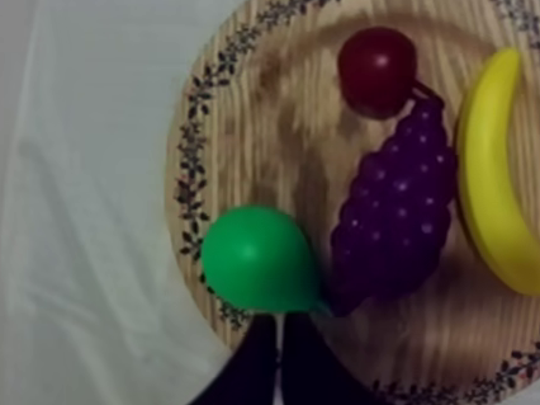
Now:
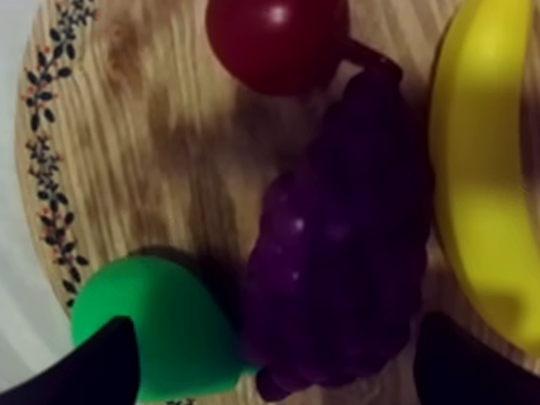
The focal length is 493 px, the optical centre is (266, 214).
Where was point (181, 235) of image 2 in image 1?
[286, 203]
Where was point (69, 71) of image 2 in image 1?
[227, 82]
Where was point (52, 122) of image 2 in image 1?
[206, 114]
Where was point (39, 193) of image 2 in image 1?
[182, 163]
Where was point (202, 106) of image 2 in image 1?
[317, 117]
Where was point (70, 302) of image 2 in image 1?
[184, 250]
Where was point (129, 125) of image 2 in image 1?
[263, 124]
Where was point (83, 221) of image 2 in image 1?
[213, 187]
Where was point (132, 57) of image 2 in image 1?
[274, 81]
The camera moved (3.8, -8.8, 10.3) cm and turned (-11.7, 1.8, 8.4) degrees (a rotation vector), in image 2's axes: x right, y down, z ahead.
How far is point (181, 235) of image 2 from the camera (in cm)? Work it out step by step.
Match in image 1: (286, 203)
Lens distortion: small
Without the rotation = (286, 203) rotated by (11.7, -1.8, -8.4) degrees = (261, 99)
Parallax in y = 99 − 235 = -136 px
Pixels from centre = 99 − 214 = -115 px
Depth = (focal length × move down − pixels from centre × move ahead) ÷ parallax = (493 × (-8.8) − (-115) × 10.3) ÷ (-136) = (-4338.4 − (-1184.5)) ÷ (-136) = -3153.9 ÷ (-136) = 23.2 cm
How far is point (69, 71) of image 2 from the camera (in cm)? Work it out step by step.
Match in image 1: (227, 82)
Lens distortion: too large to triangulate
Depth ≈ 21.5 cm
